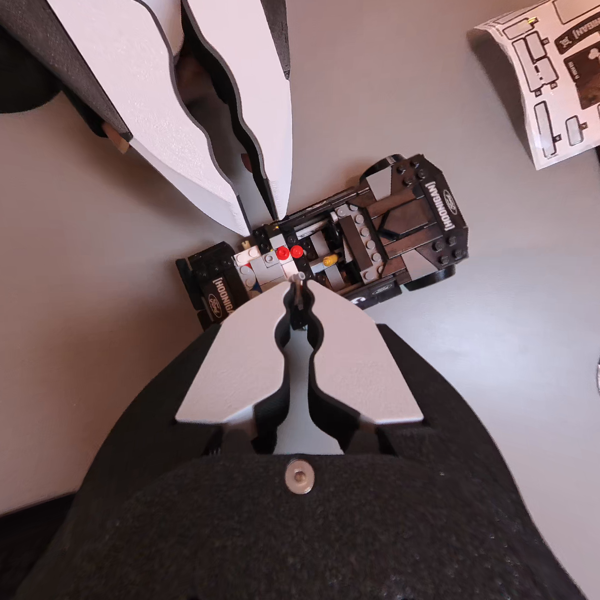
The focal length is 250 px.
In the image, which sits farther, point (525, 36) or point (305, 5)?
point (305, 5)

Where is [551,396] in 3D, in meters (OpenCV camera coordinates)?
(0.161, 0.062, 0.161)

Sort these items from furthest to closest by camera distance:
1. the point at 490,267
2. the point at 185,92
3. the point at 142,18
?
the point at 490,267 → the point at 185,92 → the point at 142,18

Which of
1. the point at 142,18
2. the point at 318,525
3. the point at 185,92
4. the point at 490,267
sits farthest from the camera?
the point at 490,267

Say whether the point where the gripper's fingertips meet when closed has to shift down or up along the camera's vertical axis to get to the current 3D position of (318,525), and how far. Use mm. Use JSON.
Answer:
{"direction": "down", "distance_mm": 47}

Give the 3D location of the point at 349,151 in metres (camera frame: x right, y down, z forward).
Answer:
(0.033, -0.101, 0.170)

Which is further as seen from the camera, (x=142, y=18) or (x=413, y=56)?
(x=413, y=56)

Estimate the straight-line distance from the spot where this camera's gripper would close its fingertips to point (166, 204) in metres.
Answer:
0.116

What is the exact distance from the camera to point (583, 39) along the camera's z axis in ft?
0.486

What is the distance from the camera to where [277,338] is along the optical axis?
0.304 feet

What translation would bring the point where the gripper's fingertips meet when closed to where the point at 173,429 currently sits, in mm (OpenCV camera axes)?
(-31, 40, -83)

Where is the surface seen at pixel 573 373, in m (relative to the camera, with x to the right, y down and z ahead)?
(0.174, 0.047, 0.160)

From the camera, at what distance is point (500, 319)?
163 mm

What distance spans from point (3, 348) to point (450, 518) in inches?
10.90

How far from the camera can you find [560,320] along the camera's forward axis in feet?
0.529

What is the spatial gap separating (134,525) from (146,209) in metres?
0.187

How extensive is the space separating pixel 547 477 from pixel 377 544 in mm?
201

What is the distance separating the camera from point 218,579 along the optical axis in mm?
38

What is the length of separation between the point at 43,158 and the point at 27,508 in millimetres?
249

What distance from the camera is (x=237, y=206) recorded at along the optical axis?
0.112m

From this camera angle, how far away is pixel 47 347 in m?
0.180

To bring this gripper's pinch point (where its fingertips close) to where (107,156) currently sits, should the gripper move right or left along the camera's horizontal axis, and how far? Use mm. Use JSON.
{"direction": "left", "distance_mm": 137}

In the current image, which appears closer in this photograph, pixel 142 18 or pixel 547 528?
pixel 142 18

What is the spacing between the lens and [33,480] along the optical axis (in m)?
0.179

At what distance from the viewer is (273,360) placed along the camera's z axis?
0.263ft

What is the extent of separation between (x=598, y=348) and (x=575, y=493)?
93mm

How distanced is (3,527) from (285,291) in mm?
252
